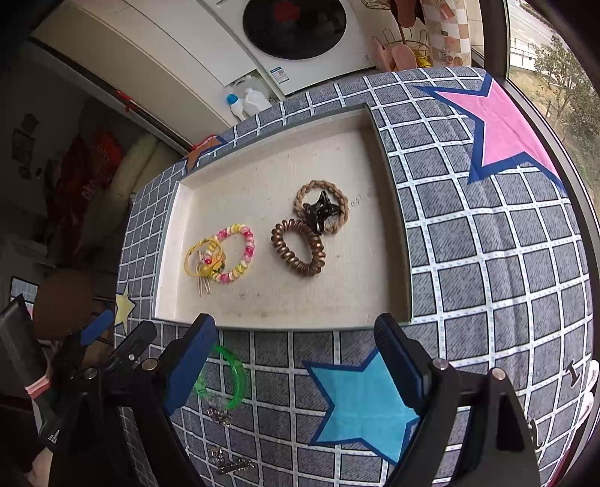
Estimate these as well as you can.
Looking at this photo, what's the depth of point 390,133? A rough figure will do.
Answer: Approximately 20 centimetres.
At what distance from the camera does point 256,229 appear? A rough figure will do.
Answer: About 24 centimetres from the camera.
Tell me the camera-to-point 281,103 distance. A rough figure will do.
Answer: The camera is 29 centimetres from point 281,103.
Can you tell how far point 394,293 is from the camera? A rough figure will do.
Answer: I'd estimate 16 centimetres.
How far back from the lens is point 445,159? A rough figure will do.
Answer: Looks like 17 centimetres.
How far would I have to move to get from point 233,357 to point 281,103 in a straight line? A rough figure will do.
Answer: I get 34 centimetres.
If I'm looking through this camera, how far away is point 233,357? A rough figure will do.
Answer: 21 centimetres or so.
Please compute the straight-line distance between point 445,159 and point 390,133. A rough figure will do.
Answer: Around 7 centimetres.
